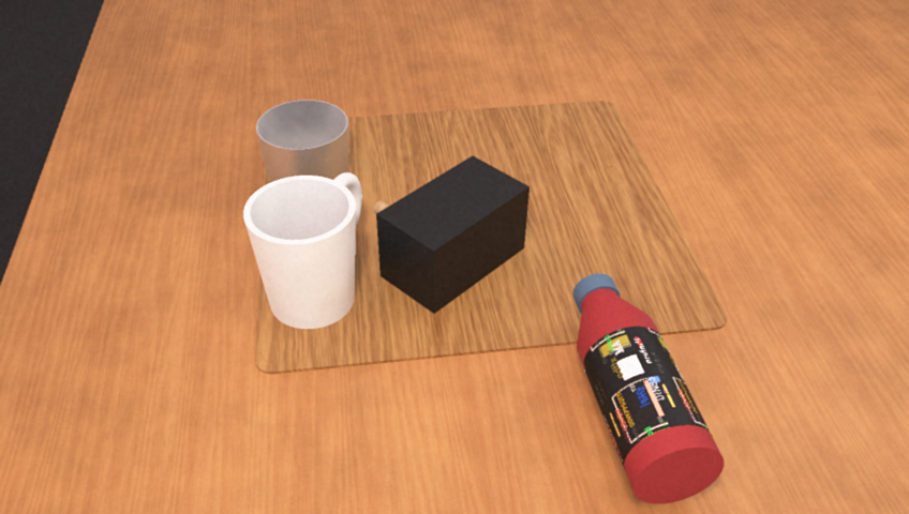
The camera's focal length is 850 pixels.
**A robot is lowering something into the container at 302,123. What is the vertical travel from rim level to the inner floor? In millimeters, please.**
roughly 46 mm

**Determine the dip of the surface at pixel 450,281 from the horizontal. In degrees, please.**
roughly 90 deg

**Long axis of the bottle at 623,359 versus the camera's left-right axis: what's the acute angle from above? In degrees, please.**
roughly 79 deg

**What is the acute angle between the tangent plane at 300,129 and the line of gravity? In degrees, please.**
roughly 4 deg

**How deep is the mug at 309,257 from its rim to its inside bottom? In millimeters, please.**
roughly 80 mm

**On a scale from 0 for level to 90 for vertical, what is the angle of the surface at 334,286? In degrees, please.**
roughly 86 deg

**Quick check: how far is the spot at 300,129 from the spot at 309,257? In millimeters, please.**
roughly 227 mm

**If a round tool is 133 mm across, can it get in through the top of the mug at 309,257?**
no

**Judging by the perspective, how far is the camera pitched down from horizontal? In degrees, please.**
roughly 42 deg

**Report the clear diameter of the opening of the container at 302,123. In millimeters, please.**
roughly 72 mm

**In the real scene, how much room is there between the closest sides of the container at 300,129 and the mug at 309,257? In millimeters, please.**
roughly 57 mm

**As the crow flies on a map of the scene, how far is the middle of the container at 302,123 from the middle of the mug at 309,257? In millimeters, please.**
roughly 152 mm

